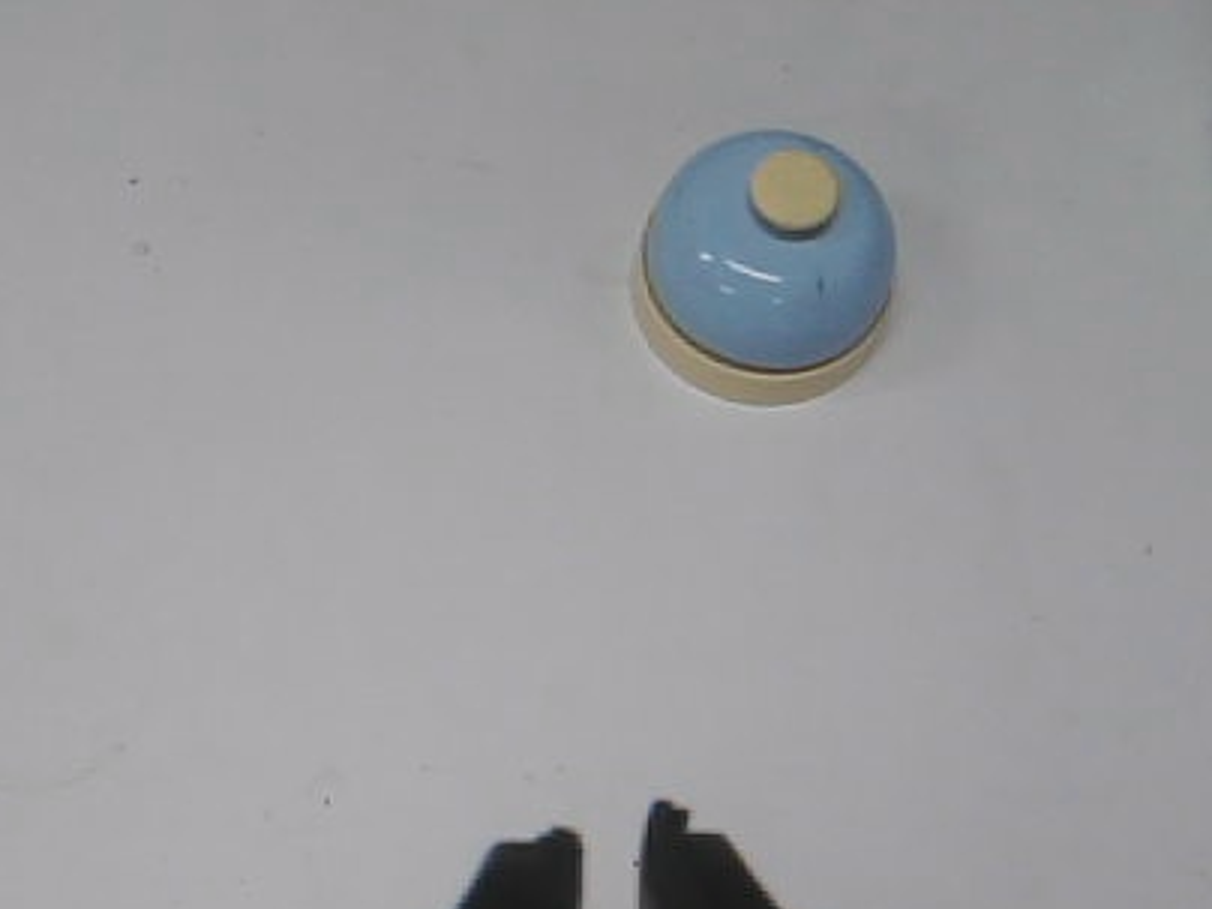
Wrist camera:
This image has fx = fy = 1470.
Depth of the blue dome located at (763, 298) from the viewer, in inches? 13.1 inches
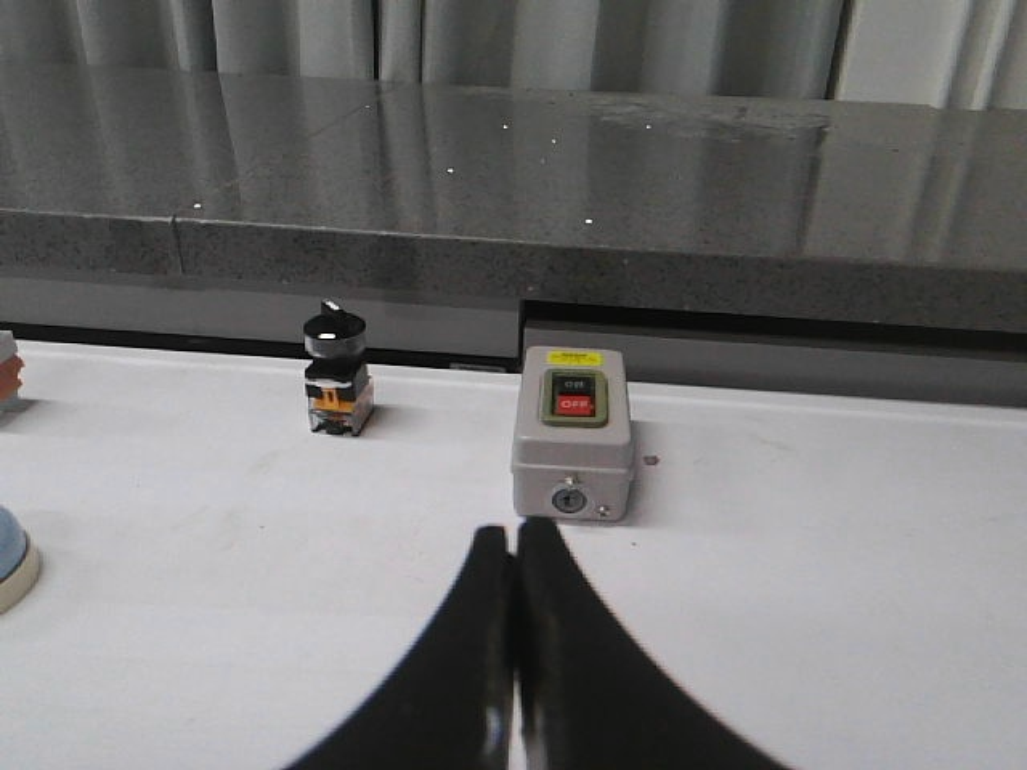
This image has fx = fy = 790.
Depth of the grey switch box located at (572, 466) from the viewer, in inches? 14.9 inches
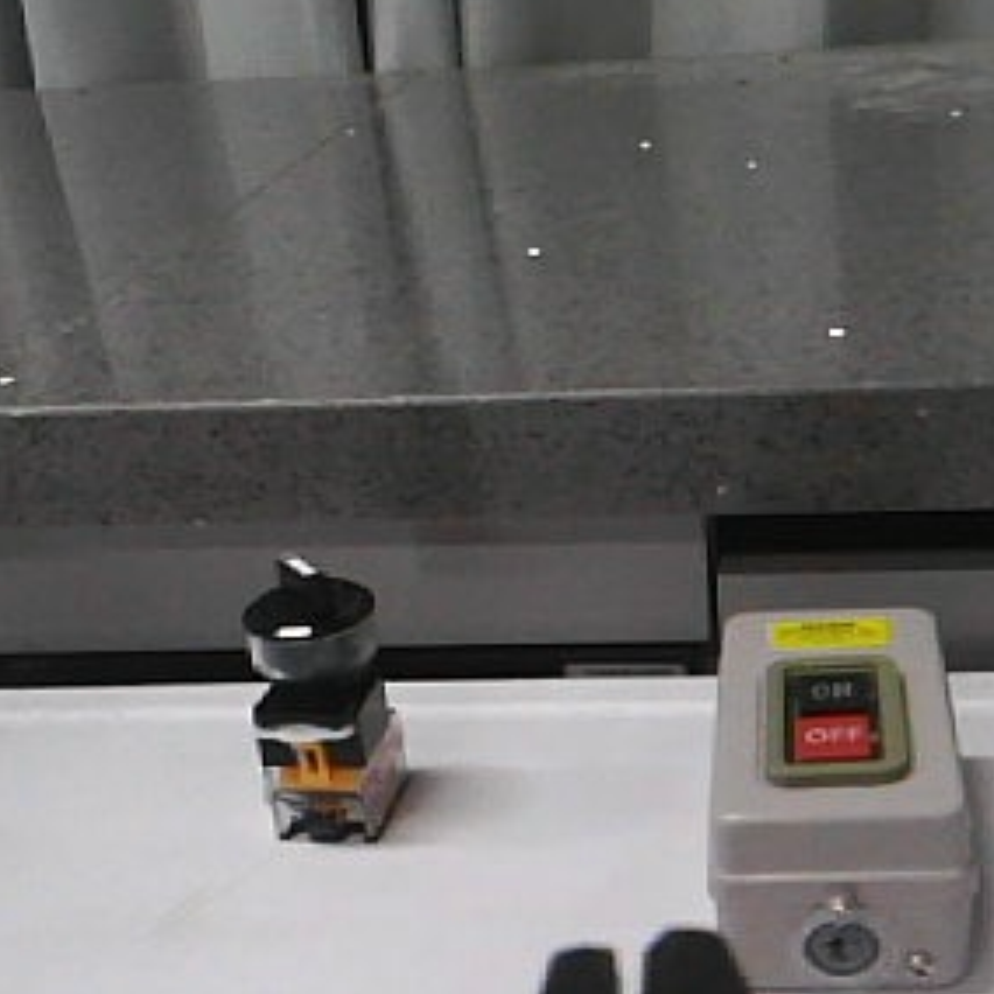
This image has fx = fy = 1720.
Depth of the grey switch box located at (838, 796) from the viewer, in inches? 14.9 inches
